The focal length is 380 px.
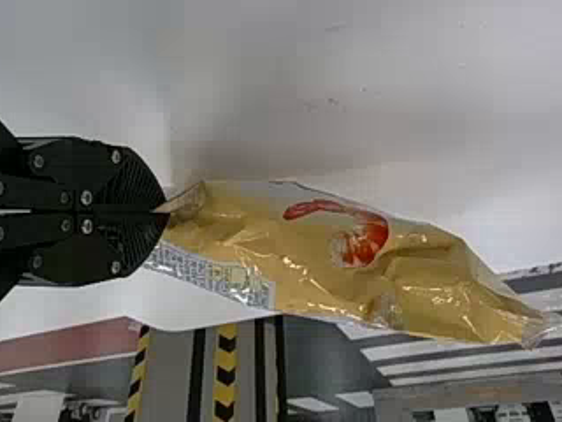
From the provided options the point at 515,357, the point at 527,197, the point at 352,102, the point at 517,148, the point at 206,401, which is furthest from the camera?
the point at 515,357

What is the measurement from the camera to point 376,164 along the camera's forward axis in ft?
1.083

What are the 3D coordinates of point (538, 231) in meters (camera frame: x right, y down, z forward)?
(0.294, 0.023, 0.432)

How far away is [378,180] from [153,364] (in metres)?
2.519

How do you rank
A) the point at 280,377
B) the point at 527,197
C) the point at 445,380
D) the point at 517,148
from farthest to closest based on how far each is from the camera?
1. the point at 445,380
2. the point at 280,377
3. the point at 527,197
4. the point at 517,148

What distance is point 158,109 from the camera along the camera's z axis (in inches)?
11.07

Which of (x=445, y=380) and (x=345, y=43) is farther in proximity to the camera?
(x=445, y=380)

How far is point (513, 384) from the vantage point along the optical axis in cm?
573.1

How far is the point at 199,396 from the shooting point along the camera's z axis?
1469 mm

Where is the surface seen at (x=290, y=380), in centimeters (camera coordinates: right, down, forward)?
(12.9, 227.9, 512.0)

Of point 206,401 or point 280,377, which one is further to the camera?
point 280,377

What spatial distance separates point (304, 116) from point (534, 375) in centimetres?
667.1

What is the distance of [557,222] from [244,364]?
92.99 inches

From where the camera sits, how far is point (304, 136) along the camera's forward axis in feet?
0.991

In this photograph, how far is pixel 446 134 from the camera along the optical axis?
0.994ft

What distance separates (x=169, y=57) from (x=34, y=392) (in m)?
6.642

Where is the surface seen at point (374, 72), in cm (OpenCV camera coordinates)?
(6.3, -9.2, 25.4)

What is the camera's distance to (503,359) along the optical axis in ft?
14.652

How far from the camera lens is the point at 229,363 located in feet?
7.574

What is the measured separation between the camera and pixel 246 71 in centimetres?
25.1

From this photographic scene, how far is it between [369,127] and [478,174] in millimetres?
127

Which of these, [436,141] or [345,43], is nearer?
[345,43]

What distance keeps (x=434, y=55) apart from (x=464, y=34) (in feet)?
0.066
